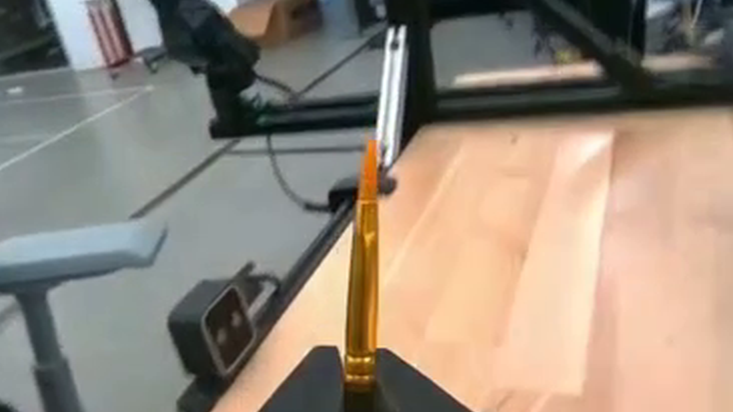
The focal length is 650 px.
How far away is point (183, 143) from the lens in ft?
12.262

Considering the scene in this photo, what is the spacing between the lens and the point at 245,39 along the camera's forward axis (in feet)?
2.648

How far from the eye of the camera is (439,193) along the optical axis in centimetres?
57.7

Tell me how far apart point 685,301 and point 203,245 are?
2.269m

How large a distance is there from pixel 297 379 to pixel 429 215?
0.461m

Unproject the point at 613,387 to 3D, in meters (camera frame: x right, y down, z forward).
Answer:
(0.124, 0.092, 0.334)

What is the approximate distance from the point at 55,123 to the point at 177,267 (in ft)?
9.776

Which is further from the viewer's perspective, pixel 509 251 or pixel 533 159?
pixel 533 159

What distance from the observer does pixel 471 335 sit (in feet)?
1.282

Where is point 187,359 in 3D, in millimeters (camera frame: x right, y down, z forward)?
(-106, 90, 369)

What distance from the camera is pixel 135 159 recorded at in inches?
142.93

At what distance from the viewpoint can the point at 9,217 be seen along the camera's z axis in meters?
3.145

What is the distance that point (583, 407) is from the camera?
0.324 metres

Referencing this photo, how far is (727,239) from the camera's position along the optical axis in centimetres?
44.0

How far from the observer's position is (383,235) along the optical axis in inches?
20.70

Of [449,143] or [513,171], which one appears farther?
[449,143]

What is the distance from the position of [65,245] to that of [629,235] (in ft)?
1.844

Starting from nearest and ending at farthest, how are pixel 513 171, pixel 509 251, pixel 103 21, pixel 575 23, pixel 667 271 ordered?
pixel 667 271 → pixel 509 251 → pixel 513 171 → pixel 575 23 → pixel 103 21

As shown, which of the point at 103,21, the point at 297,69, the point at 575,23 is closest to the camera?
the point at 575,23

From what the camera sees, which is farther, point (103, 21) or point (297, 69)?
point (103, 21)

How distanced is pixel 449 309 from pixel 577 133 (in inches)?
11.77

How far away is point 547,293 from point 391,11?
38.6cm

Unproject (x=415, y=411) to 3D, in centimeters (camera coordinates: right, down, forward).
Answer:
(0.6, 2.5, 7.9)
